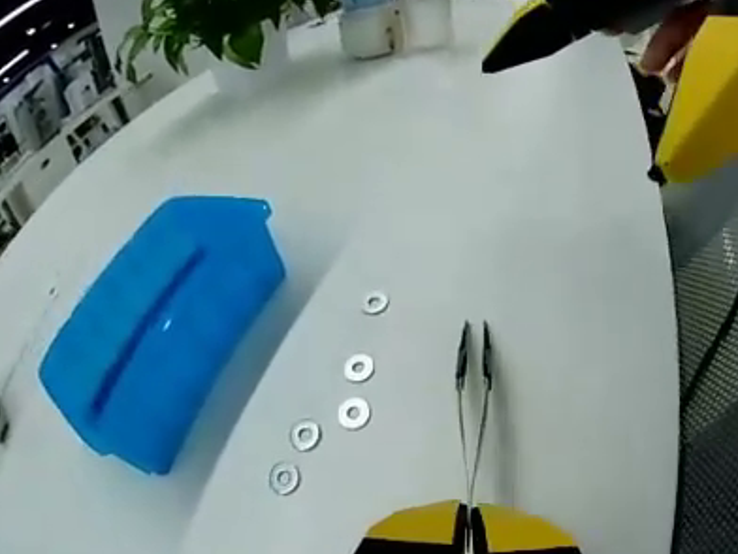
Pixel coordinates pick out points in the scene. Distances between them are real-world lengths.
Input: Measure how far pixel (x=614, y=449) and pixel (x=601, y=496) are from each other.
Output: Around 0.9 in
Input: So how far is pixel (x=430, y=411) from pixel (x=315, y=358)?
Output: Around 2.8 in
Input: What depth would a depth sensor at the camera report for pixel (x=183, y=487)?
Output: Around 6.9 in
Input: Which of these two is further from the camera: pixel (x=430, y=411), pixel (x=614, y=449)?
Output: Pixel (x=430, y=411)
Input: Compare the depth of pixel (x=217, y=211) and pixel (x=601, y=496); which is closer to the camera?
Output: Pixel (x=601, y=496)
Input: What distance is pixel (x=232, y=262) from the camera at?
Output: Around 8.5 in
